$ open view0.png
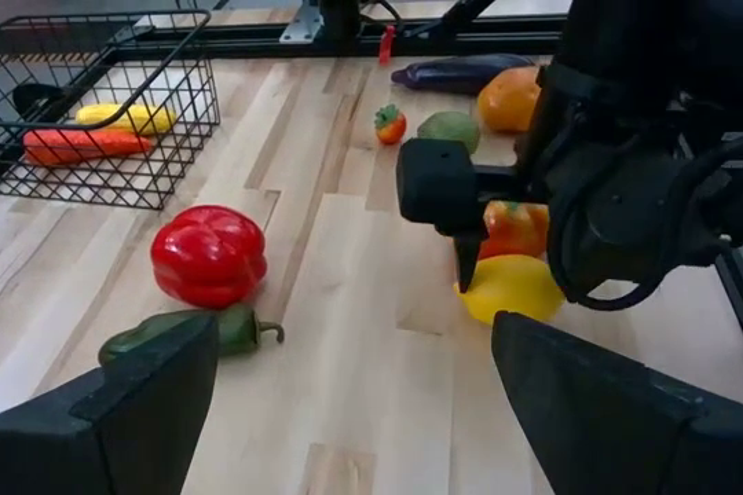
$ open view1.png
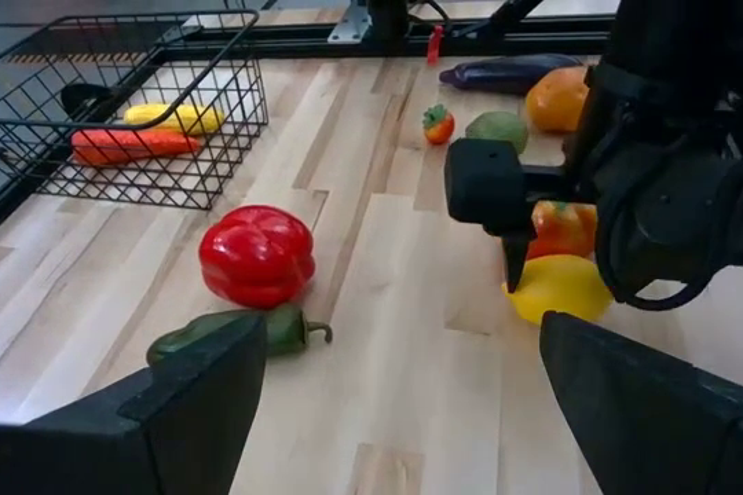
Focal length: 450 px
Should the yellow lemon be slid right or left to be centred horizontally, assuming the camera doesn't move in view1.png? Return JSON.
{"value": "left"}
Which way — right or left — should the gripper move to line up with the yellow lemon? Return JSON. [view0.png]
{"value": "right"}
